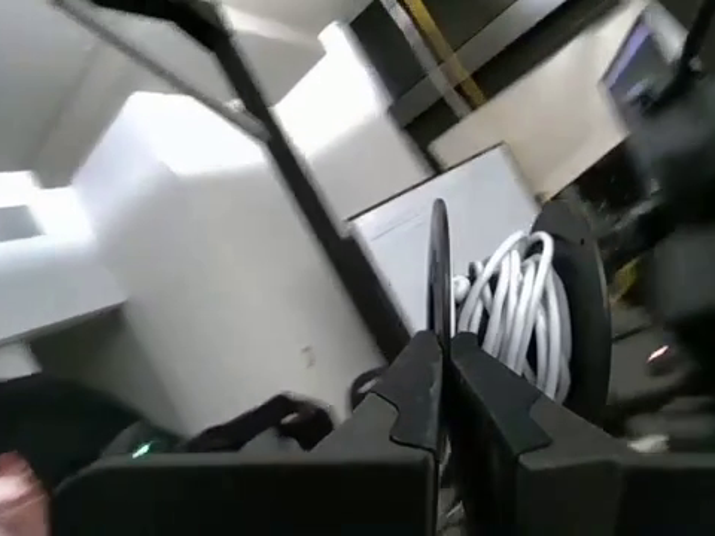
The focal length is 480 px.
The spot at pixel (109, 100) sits ten feet from the camera.
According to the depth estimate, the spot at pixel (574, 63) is ten feet from the camera.
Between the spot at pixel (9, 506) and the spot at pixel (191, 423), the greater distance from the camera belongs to the spot at pixel (191, 423).
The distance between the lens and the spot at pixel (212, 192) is ten feet.
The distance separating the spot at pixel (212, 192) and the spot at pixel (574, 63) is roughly eight feet.
